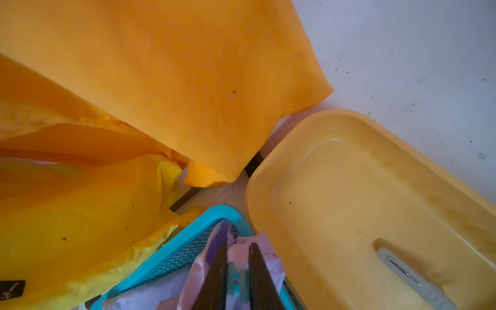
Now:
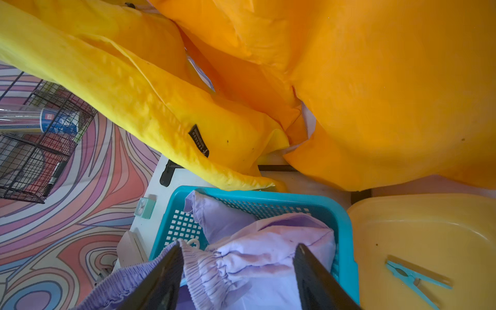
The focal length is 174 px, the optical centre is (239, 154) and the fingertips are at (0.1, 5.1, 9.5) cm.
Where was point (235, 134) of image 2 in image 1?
[75, 220]
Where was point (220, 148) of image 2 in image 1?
[53, 256]
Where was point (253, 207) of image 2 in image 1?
[176, 261]
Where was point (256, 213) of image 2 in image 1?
[186, 262]
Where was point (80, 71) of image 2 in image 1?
out of view
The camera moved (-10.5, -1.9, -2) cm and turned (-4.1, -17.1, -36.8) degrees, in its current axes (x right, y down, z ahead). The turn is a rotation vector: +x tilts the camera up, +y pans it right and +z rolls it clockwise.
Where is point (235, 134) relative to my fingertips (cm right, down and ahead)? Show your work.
In image 1: (75, 220)
Lens distortion: small
With the camera's turn undone = (75, 220) rotated by (4.1, 17.1, 36.8) degrees = (150, 121)
Shift in x = 150 - 235 = -85 px
Pixels from centre = 150 - 239 = -89 px
Depth = (focal length × move right - pixels from centre × move ahead) / shift = (174 × (-10.5) - (-89) × (-2)) / (-85) = (-1827 - 178) / (-85) = -2005 / (-85) = 23.6 cm
Right of the camera = (x - centre x) × depth / focal length = (235 - 239) × 23.6 / 174 = -0.5 cm
Down from the camera = (y - centre y) × depth / focal length = (134 - 154) × 23.6 / 174 = -2.7 cm
From the fingertips = (right, down, depth) - fingertips = (-0.5, -2.7, 23.6) - (0.1, 5.1, 9.5) = (-0.6, -7.8, 14.1) cm
If I closed now, would that point be between the fingertips? no
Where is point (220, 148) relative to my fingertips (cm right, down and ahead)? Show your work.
In image 1: (53, 256)
Lens distortion: small
With the camera's turn undone = (53, 256) rotated by (4.1, 17.1, 36.8) degrees = (126, 135)
Shift in x = 126 - 220 = -94 px
Pixels from centre = 126 - 239 = -113 px
Depth = (focal length × move right - pixels from centre × move ahead) / shift = (174 × (-10.5) - (-113) × (-2)) / (-94) = (-1827 - 226) / (-94) = -2053 / (-94) = 21.8 cm
Right of the camera = (x - centre x) × depth / focal length = (220 - 239) × 21.8 / 174 = -2.4 cm
Down from the camera = (y - centre y) × depth / focal length = (148 - 154) × 21.8 / 174 = -0.8 cm
From the fingertips = (right, down, depth) - fingertips = (-2.4, -0.8, 21.8) - (0.1, 5.1, 9.5) = (-2.5, -5.9, 12.3) cm
If I closed now, would that point be between the fingertips? no
